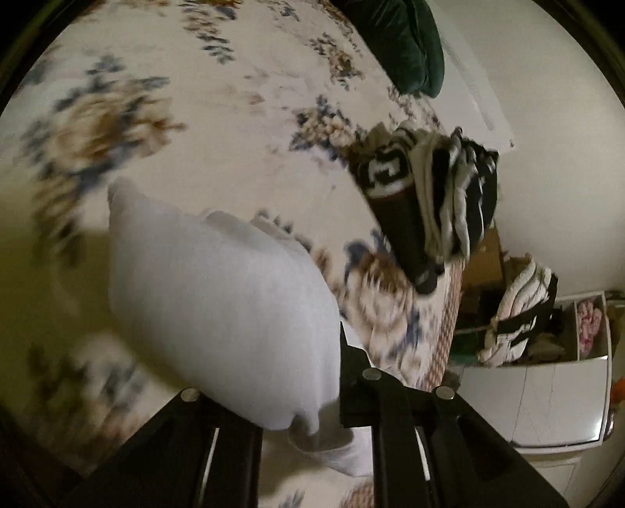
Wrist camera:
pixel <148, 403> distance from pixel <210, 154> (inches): 10.8
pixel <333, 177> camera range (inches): 14.3
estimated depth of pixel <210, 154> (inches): 9.2
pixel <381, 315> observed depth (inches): 15.6
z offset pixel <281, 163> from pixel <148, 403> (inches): 5.4
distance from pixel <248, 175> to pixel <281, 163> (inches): 2.2
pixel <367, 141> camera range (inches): 18.4
